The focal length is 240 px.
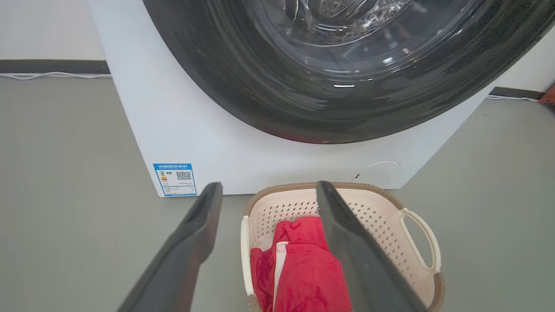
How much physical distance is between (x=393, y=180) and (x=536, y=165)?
0.758 m

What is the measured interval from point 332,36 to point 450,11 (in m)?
0.167

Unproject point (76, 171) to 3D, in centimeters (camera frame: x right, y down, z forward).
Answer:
(-49.9, 3.9, 56.6)

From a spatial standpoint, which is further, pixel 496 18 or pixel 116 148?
pixel 116 148

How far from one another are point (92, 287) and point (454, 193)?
937mm

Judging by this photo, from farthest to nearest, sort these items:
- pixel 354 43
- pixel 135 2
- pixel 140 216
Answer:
pixel 140 216
pixel 354 43
pixel 135 2

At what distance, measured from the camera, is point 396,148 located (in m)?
0.541

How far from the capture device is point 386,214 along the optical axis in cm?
47.9

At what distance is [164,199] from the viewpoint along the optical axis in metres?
0.551

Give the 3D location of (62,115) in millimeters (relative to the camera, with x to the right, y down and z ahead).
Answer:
(-651, -124, 696)

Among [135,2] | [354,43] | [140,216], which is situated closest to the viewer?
[135,2]

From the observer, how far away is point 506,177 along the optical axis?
2.673ft

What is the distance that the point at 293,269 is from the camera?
41.5cm

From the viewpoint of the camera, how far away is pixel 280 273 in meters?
0.423

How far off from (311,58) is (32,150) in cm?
74.4

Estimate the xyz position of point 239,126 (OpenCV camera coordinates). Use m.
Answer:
(-0.066, -0.052, 0.417)

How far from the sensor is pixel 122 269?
424 mm

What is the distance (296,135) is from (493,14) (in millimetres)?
314

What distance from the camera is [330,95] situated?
1.238 ft

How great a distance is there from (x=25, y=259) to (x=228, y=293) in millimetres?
397

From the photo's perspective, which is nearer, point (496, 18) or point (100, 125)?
point (496, 18)

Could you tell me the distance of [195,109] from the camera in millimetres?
381
